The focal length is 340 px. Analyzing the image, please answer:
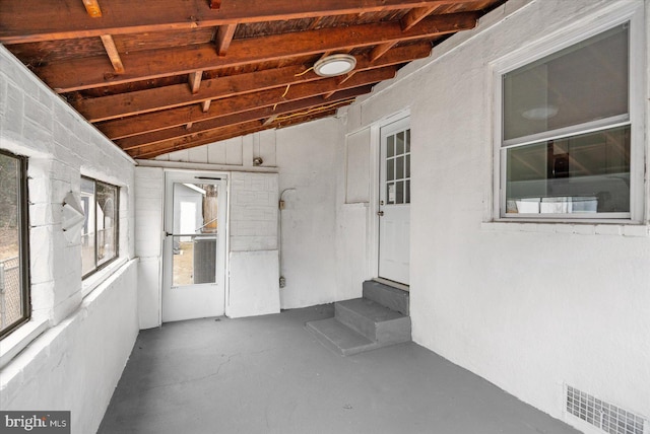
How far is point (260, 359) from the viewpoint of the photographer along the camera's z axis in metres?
3.32

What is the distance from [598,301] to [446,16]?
2.33 metres

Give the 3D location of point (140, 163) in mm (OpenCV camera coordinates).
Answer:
(-2287, -662, 4223)

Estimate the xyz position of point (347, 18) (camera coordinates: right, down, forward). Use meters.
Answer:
(0.15, -1.31, 2.25)

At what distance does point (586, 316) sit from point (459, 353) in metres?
1.17

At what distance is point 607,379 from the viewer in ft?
6.67

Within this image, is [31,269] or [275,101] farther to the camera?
[275,101]

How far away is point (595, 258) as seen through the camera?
207 centimetres

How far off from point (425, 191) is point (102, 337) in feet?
9.84

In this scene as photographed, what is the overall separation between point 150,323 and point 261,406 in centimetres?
235

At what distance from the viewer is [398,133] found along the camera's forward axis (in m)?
4.20

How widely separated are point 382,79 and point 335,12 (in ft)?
6.41

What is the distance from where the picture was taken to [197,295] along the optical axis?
180 inches

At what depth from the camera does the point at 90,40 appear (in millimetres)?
1598

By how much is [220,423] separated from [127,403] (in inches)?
31.6

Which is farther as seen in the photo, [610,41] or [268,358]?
[268,358]

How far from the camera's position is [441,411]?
2.44 m

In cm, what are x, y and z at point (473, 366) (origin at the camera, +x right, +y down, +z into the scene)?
(127, 128, 290)

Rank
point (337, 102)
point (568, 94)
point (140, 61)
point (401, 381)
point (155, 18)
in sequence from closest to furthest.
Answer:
point (155, 18)
point (140, 61)
point (568, 94)
point (401, 381)
point (337, 102)

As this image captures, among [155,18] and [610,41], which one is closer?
[155,18]

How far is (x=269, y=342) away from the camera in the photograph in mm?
3744

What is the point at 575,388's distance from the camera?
219cm

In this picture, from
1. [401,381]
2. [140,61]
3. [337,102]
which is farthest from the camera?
[337,102]
